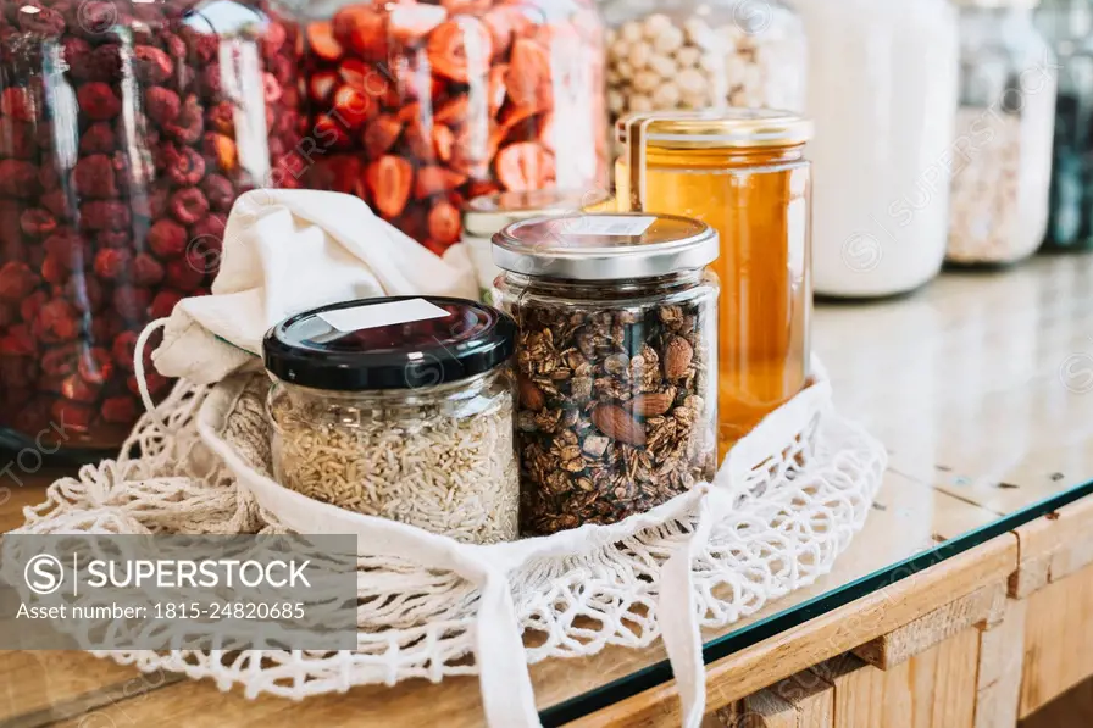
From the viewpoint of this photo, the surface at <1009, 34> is 38.4 inches away.
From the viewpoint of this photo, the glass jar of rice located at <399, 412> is 18.4 inches away.
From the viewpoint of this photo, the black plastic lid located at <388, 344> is 18.7 inches away.
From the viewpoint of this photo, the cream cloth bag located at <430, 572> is 19.1 inches away.
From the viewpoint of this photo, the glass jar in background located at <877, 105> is 33.6 inches away.
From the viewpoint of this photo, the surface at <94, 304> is 23.3 inches away.
